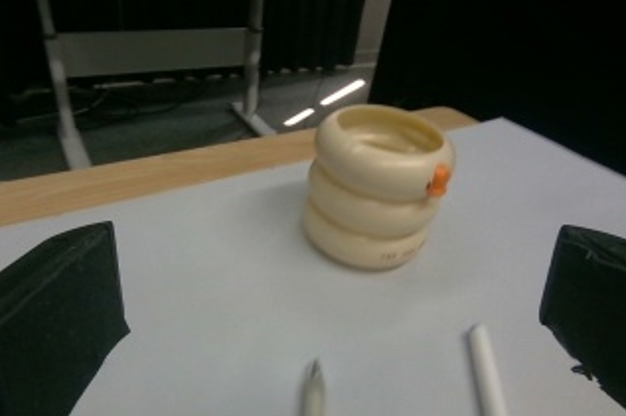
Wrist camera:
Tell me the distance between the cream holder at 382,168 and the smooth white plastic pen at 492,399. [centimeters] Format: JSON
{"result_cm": 15.5}
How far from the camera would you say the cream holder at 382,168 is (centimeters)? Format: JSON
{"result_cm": 27.9}
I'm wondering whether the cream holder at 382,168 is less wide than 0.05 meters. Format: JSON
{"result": false}
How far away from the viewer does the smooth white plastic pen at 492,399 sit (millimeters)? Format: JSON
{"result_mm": 253}
